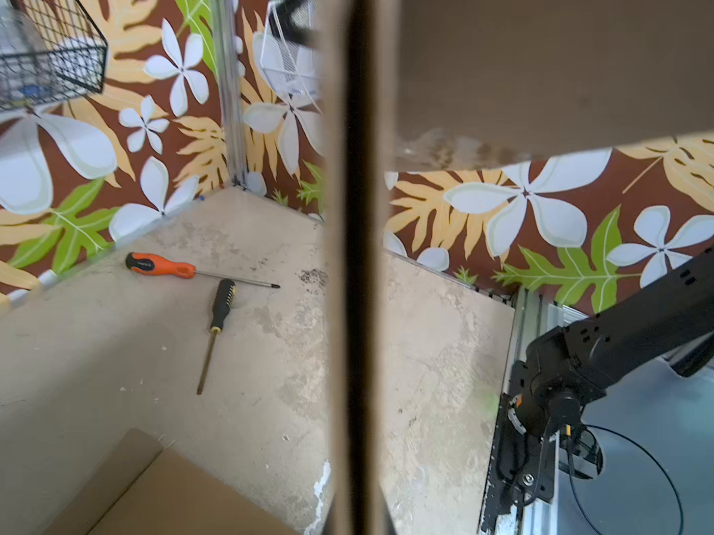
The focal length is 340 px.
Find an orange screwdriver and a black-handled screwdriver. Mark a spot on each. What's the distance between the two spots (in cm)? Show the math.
Orange screwdriver: at (148, 263), depth ≈ 57.7 cm
Black-handled screwdriver: at (227, 287), depth ≈ 56.8 cm
Gap in the image plane ≈ 14.1 cm
Depth gap = 57.7 − 56.8 = 0.9 cm
Straight-line distance = √(gap in the image plane² + depth gap²) = √(14.1² + 0.9²) = 14.1 cm
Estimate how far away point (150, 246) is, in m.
0.647
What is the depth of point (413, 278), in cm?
70.1
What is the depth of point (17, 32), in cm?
41.4
